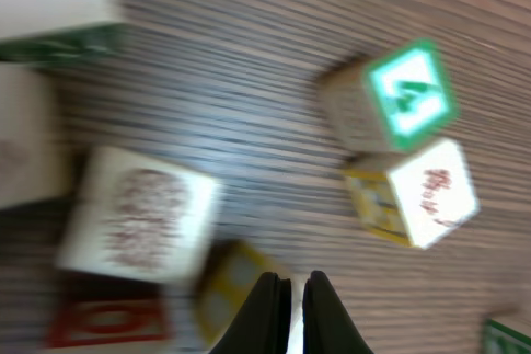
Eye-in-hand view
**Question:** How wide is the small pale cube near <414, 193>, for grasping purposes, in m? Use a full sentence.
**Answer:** The small pale cube near <414, 193> has a width of 0.043 metres.

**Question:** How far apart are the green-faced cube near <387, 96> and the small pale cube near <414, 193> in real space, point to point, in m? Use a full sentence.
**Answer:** The straight-line distance between the green-faced cube near <387, 96> and the small pale cube near <414, 193> is 0.034 metres.

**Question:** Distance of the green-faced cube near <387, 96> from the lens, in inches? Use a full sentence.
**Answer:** The green-faced cube near <387, 96> has a depth from the camera of 4.4 inches.

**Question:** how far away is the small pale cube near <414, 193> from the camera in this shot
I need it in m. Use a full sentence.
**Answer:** The camera sees the small pale cube near <414, 193> at a depth of 0.121 metres.

